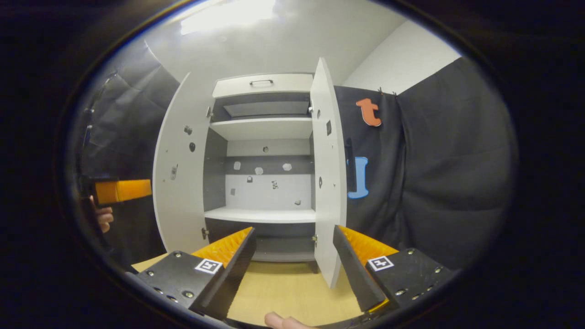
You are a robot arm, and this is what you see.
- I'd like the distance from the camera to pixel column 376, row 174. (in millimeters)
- 813 millimeters.
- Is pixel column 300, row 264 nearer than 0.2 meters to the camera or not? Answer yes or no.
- No.
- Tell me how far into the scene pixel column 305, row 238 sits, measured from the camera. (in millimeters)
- 702 millimeters.
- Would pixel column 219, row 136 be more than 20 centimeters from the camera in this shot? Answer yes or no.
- Yes.
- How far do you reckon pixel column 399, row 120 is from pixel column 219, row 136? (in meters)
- 1.17 meters.
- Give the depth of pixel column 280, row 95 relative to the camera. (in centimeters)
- 54 centimeters.
